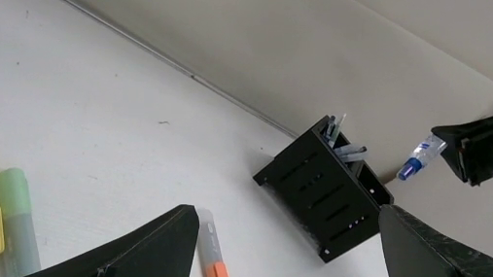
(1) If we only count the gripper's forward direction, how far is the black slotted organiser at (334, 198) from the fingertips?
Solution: 252 millimetres
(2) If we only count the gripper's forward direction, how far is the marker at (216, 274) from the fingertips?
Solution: 92 millimetres
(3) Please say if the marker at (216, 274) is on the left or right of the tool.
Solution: left
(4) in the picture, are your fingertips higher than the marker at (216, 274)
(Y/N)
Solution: Y
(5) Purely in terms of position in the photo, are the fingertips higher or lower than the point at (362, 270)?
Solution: higher
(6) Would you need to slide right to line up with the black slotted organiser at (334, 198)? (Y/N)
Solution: Y
